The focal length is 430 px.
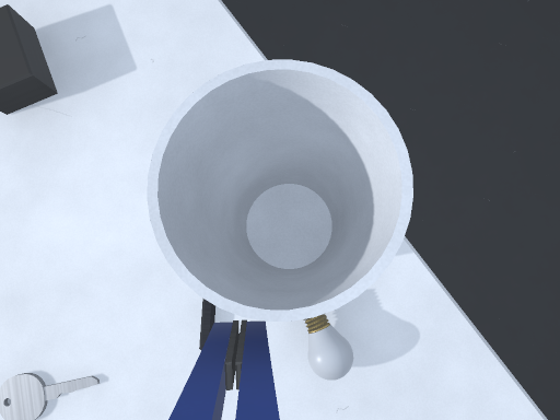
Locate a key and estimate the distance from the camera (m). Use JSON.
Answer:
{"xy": [34, 395], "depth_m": 0.223}

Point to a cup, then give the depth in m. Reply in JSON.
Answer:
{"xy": [280, 190], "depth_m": 0.231}

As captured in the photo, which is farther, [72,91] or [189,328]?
[72,91]

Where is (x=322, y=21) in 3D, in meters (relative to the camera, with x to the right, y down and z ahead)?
(0.100, -0.449, 1.030)

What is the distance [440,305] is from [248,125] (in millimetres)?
141

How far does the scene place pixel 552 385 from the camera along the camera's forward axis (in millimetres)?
895

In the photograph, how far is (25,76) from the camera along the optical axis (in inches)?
8.81

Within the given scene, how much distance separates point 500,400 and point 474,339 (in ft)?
0.103

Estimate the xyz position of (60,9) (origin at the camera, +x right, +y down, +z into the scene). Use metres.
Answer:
(-0.130, -0.119, 0.256)

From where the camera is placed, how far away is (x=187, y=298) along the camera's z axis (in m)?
0.229

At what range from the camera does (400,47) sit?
1012 mm

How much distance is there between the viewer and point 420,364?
0.219 metres

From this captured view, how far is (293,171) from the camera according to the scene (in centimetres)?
21.0

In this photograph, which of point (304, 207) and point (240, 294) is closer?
point (240, 294)

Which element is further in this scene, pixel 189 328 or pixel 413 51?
pixel 413 51

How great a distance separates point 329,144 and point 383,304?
0.333 ft

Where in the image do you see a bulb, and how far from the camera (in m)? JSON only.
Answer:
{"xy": [327, 349], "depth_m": 0.202}

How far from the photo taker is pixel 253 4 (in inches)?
41.12

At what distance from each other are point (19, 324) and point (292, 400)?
0.151 m

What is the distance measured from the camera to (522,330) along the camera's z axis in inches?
35.94

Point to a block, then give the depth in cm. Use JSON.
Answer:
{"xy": [21, 63], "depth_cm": 22.5}
